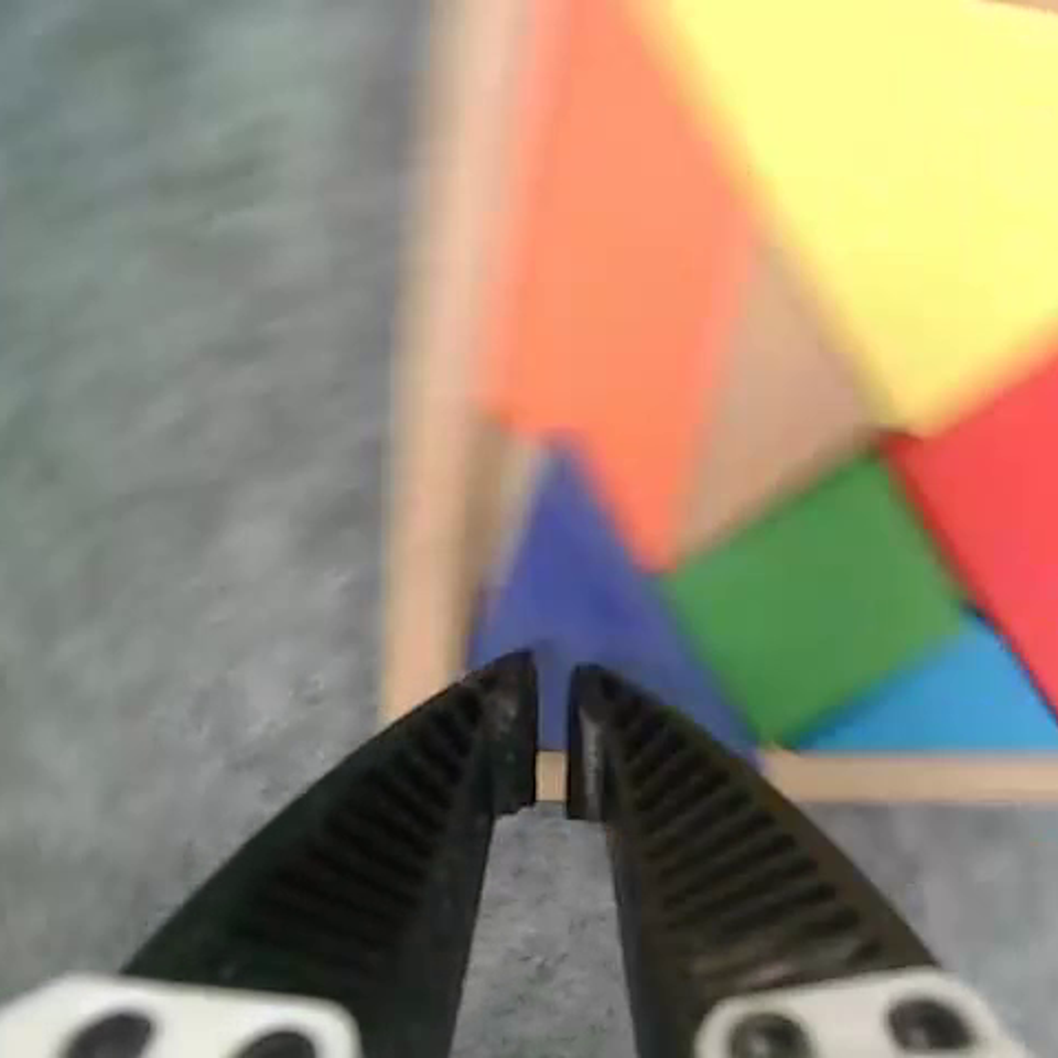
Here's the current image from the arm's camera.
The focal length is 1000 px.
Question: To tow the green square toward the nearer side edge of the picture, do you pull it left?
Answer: No.

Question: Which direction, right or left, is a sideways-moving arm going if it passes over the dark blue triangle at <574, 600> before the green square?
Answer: Right.

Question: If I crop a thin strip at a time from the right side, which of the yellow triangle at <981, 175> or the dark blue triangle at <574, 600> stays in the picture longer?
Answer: The dark blue triangle.

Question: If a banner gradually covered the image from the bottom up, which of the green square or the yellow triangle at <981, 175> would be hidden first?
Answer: The green square.

